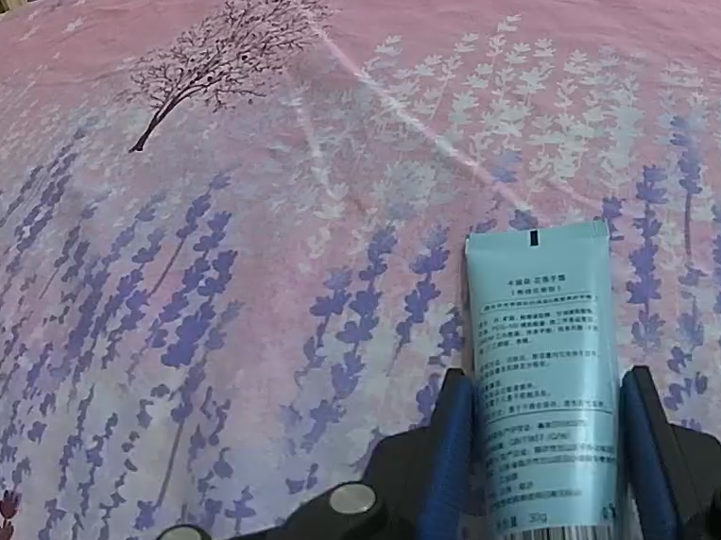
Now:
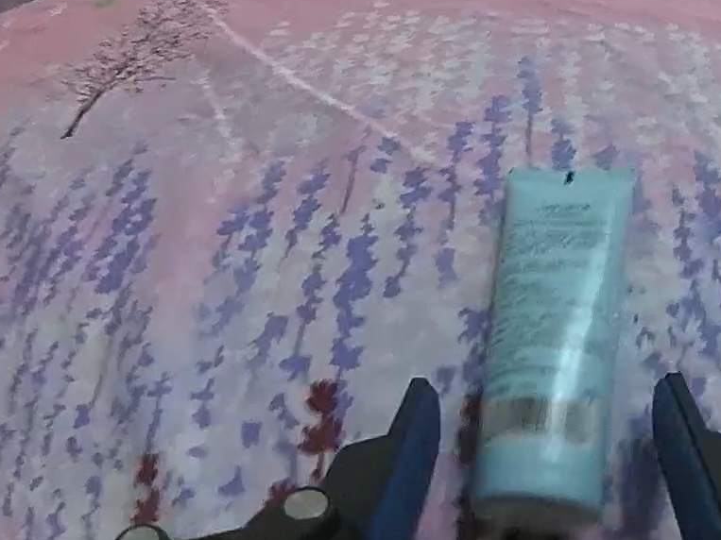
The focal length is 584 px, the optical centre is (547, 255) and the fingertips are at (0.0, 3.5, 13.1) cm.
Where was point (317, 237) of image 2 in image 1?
[436, 336]
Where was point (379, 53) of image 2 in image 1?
[507, 92]
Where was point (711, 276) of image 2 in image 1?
out of view
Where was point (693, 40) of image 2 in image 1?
out of view
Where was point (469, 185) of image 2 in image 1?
[620, 288]
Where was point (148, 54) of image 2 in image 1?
[233, 58]
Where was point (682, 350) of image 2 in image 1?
out of view
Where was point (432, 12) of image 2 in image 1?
[566, 45]
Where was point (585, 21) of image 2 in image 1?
out of view
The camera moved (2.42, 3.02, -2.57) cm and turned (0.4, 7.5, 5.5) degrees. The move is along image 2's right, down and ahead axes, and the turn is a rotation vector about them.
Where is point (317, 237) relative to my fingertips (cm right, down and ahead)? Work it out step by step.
Match in image 1: (436, 336)
Lens distortion: small
Without the rotation = (436, 336) rotated by (-0.4, -7.5, -5.5) degrees = (363, 357)
Parallax in y = 357 − 237 = 120 px
Pixels from centre = 357 − 255 = 102 px
Depth = (focal length × move down − pixels from centre × move ahead) / parallax = (584 × 3.02 − 102 × (-2.57)) / 120 = (1763.68 − (-262.14)) / 120 = 2025.82 / 120 = 16.9 cm
Right of the camera ≈ -7.0 cm
Down from the camera ≈ -0.5 cm
From the fingertips = (right, down, depth) − fingertips = (-7.0, -0.5, 16.9) − (0.0, 3.5, 13.1) = (-7.0, -4.0, 3.8) cm
Would the fingertips close on that exact spot? no
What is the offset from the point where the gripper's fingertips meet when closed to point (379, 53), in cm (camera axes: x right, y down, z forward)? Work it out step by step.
Match in image 1: (507, 92)
Lens distortion: too large to triangulate
Estimated depth ≈ 22.5 cm
Right of the camera ≈ -7.0 cm
Down from the camera ≈ -8.4 cm
From the fingertips = (right, down, depth) − fingertips = (-7.0, -8.4, 22.5) − (0.0, 3.5, 13.1) = (-7.0, -11.9, 9.4) cm
Would the fingertips close on that exact spot? no
